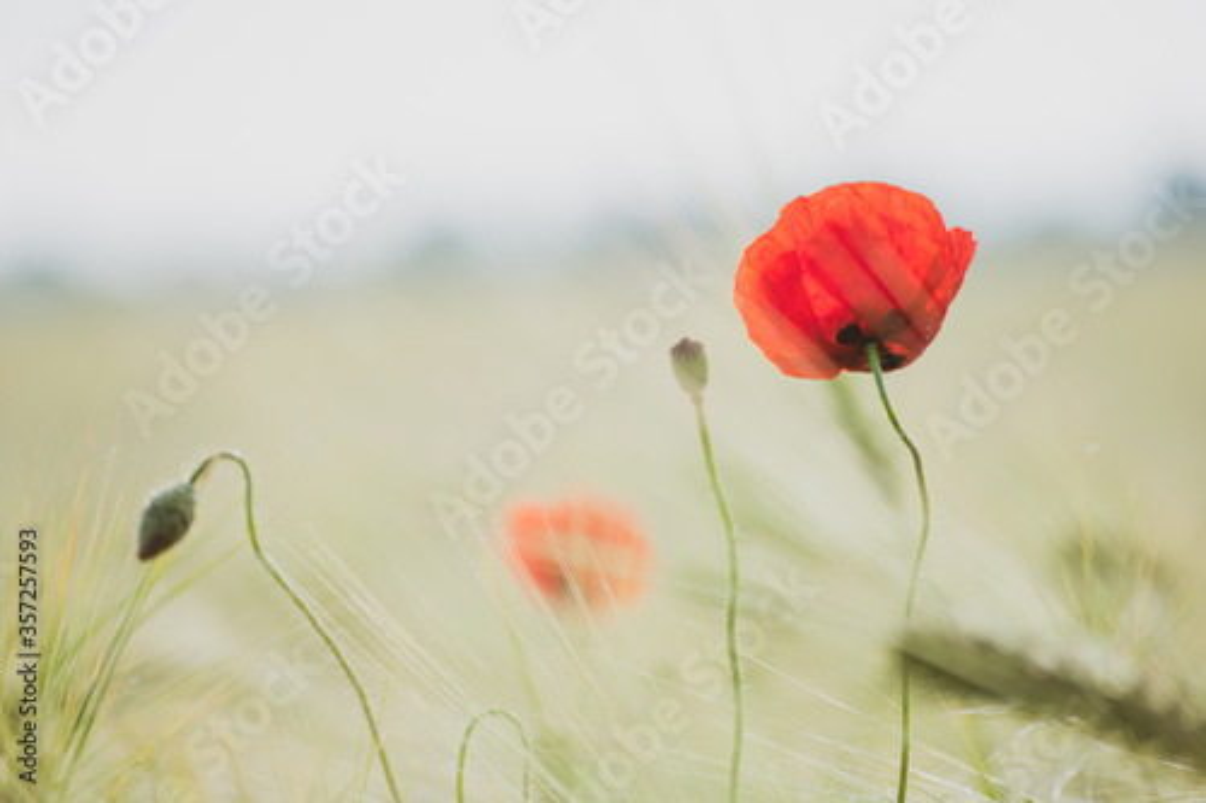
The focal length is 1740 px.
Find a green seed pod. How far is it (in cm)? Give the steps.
Location: (167, 519)
Edge pixels: (138, 558), (191, 483)
Span in pixels = √((191 - 138)² + (558 - 483)²) = 92 px
True span ≈ 2.1 cm
Distance = focal length × true span / span in pixels = 1740 × 2.1 / 92 = 39.7 cm
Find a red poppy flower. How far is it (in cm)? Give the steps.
Location: (850, 280)
Edge pixels: (746, 319), (970, 235)
Span in pixels = √((970 - 746)² + (319 - 235)²) = 239 px
True span ≈ 5.9 cm
Distance = focal length × true span / span in pixels = 1740 × 5.9 / 239 = 43.0 cm
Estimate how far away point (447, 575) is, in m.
0.506
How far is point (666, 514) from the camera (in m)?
0.540
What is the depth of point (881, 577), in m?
0.476
